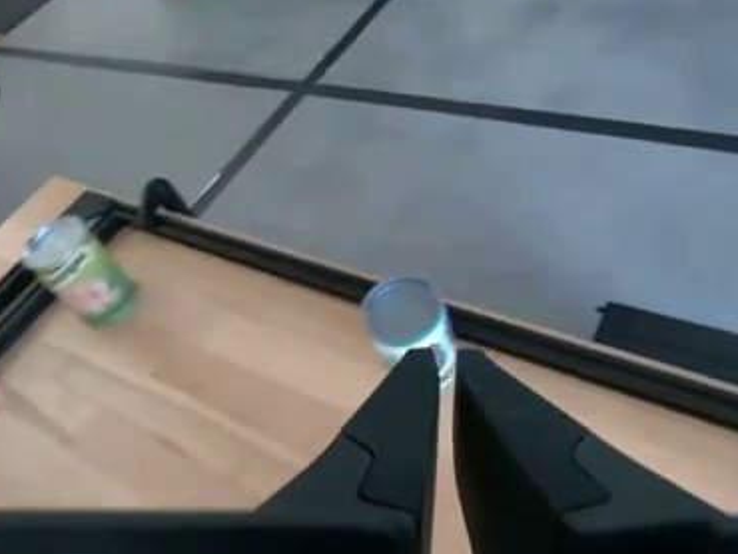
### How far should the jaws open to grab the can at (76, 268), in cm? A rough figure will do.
around 7 cm

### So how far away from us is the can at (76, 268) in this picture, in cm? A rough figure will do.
around 63 cm

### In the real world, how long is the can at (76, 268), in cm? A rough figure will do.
around 12 cm

